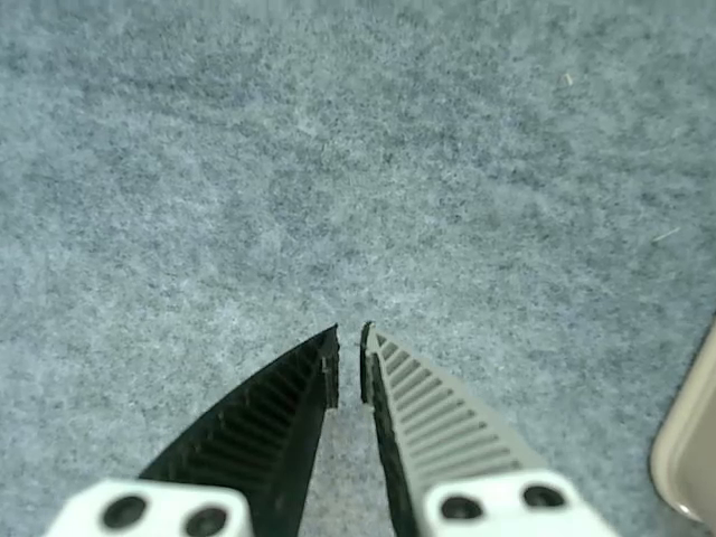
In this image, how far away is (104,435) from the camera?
15.1 centimetres

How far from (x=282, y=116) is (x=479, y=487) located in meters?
0.098

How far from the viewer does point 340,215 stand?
0.441 ft

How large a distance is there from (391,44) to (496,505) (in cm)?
10.5

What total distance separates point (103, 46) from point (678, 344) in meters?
0.170

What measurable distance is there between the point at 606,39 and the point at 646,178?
3.5 cm

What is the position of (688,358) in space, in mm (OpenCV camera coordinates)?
(89, 24, 135)

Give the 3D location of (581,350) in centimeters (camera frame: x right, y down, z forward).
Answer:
(6.1, 2.2, 13.7)

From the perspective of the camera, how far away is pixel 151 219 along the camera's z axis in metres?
0.138

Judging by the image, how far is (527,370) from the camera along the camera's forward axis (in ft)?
0.455

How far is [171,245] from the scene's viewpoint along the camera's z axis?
13.9 centimetres

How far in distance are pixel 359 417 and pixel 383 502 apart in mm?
26

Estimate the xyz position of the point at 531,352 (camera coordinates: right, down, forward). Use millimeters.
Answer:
(48, 23, 138)

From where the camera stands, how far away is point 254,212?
13.6 centimetres

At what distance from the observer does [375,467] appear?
0.476 feet

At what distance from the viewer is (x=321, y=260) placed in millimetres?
137

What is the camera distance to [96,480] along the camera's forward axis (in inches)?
6.06

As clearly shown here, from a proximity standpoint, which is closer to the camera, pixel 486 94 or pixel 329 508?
pixel 486 94

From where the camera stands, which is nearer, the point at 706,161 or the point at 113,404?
the point at 706,161
